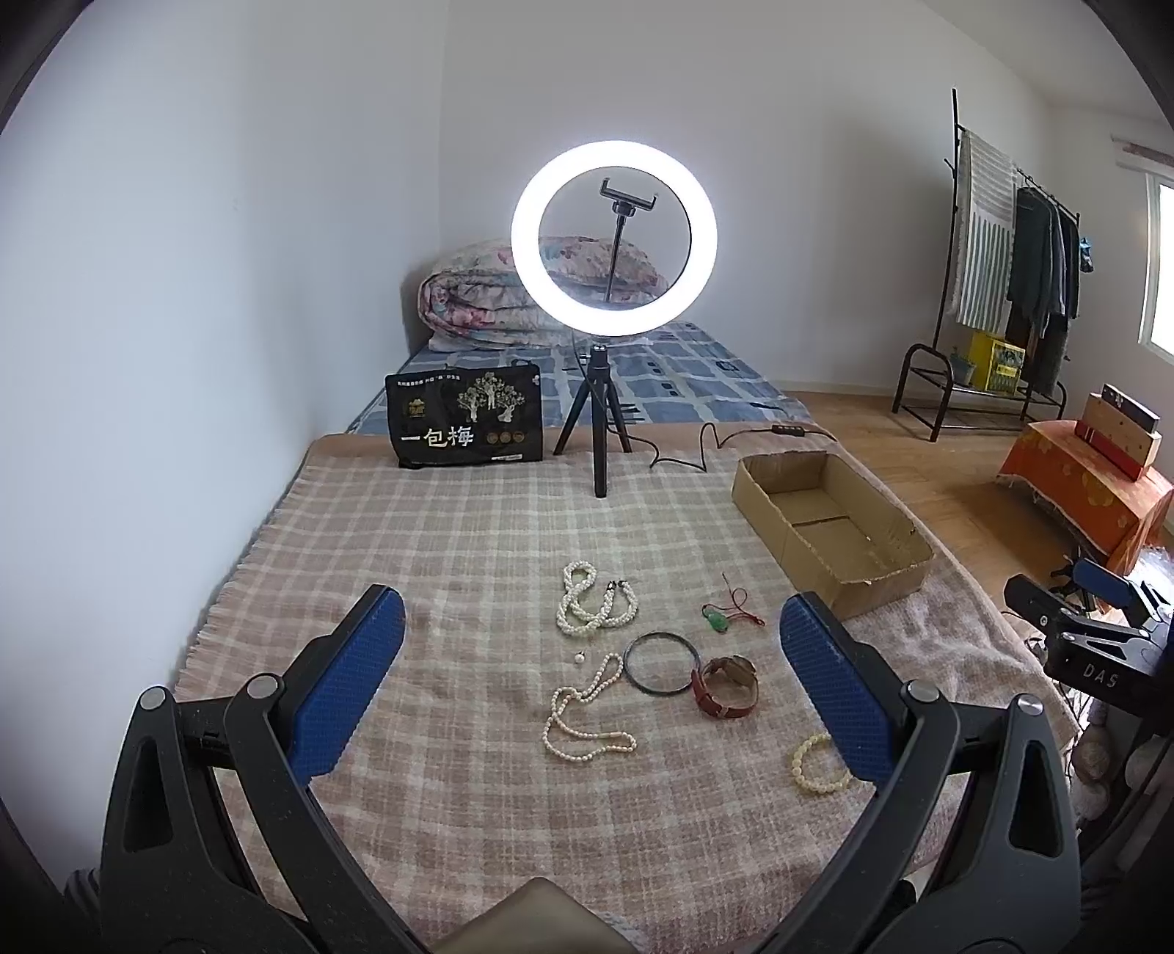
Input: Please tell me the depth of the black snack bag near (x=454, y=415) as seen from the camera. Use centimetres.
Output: 65.2 cm
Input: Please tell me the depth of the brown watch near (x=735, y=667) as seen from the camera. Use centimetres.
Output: 35.9 cm
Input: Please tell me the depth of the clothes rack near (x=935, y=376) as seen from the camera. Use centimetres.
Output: 170.0 cm
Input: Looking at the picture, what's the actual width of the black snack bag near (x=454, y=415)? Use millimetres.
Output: 146 mm
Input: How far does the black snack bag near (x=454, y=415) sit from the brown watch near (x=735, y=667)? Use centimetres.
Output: 50.8 cm
